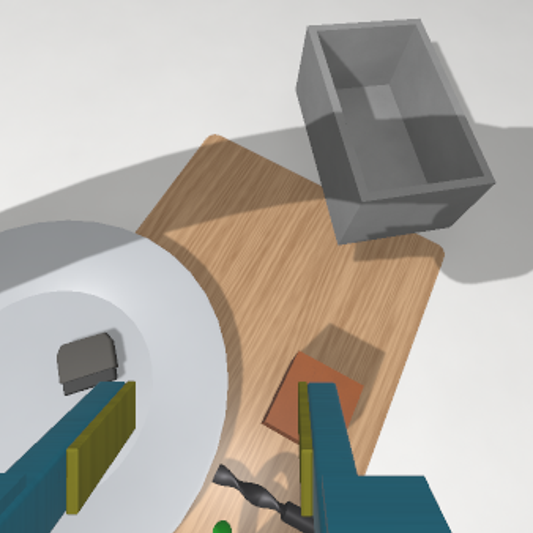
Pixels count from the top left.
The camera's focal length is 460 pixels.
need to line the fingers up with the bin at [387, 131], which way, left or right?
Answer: Right, I think.
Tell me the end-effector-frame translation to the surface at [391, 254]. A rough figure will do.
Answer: You'd move 4 inches to the right, 1 inch up and 10 inches forward.
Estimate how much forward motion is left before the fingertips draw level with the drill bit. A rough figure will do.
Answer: That'd be 6 inches.
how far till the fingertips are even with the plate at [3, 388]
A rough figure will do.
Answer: 7 inches along the approach axis.
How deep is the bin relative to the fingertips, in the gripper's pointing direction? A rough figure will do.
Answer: Around 12 inches forward.
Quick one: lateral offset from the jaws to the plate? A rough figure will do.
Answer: Approximately 7 inches to the left.
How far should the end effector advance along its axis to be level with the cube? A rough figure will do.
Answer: It's 6 inches.
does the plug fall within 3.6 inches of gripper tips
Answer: No
